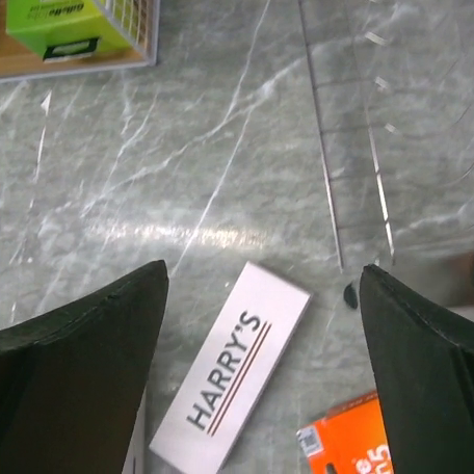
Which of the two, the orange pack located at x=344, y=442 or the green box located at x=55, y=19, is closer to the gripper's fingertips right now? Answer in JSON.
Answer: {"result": "orange pack"}
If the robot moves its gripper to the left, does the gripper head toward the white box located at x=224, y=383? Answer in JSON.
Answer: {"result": true}
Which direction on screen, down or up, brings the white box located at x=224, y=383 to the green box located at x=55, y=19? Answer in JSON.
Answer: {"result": "up"}
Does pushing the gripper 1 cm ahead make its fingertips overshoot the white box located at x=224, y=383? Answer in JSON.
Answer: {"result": false}
